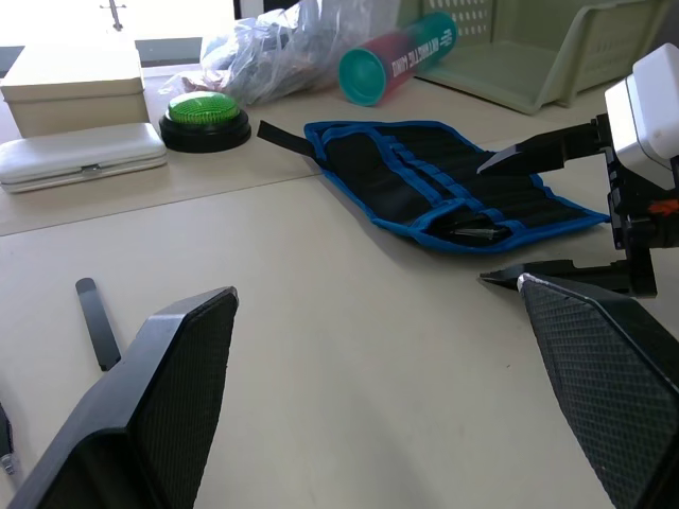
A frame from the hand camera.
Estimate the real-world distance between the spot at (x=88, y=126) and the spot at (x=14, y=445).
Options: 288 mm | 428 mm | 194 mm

288 mm

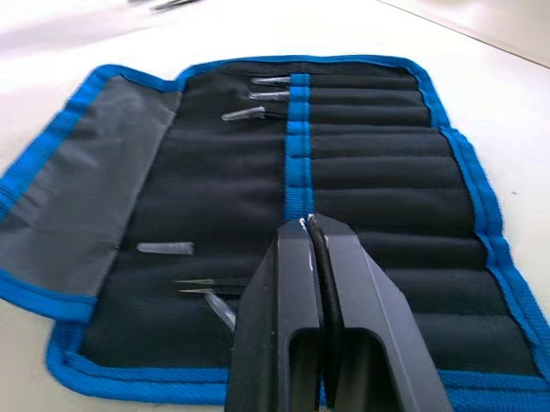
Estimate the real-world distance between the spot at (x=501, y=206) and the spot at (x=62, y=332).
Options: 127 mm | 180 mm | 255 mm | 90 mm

180 mm

